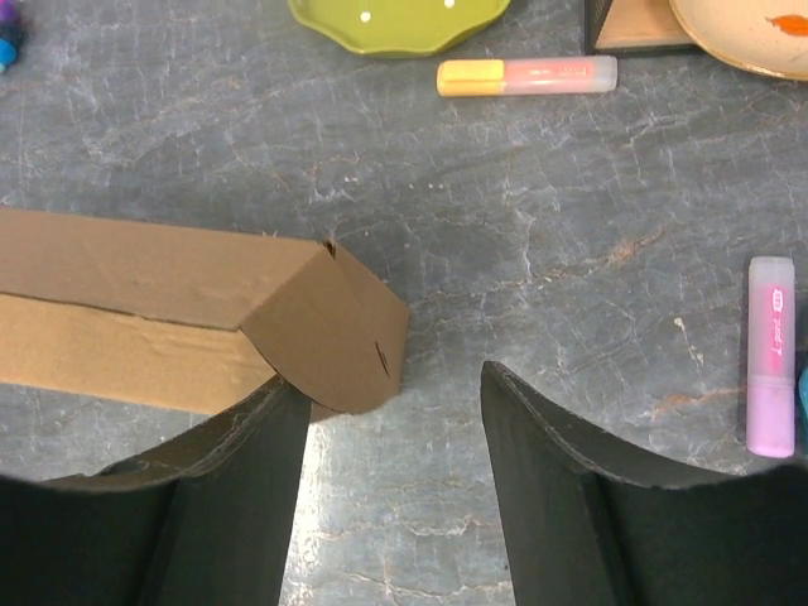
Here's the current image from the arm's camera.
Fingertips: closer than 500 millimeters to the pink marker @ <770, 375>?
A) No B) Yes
B

